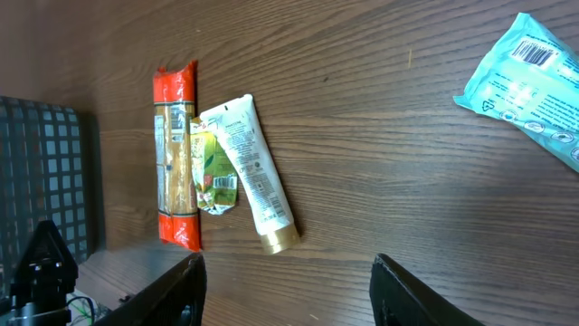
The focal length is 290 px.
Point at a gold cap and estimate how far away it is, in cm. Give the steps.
Location: (280, 239)
Opposite edges: (262, 246), (297, 233)
Span in pixels = √((297 − 262)² + (246 − 233)²) = 37 px
Actual span ≈ 4.5 cm
Depth = focal length × actual span / span in pixels = 290 × 4.5 / 37 = 35.3 cm
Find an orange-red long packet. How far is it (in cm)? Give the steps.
Location: (174, 82)
Opposite edges: (174, 72), (178, 244)
Span in pixels = √((178 − 174)² + (244 − 72)²) = 172 px
Actual span ≈ 27.5 cm
Depth = focal length × actual span / span in pixels = 290 × 27.5 / 172 = 46.4 cm
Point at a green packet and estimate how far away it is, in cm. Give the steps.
Location: (212, 167)
Opposite edges: (206, 124), (221, 213)
Span in pixels = √((221 − 206)² + (213 − 124)²) = 90 px
Actual span ≈ 13.0 cm
Depth = focal length × actual span / span in pixels = 290 × 13.0 / 90 = 41.9 cm
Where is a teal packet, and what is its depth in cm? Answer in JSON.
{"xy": [521, 91], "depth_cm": 23.0}
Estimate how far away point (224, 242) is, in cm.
46.5
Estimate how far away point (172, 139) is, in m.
0.470
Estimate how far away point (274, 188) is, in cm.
37.1
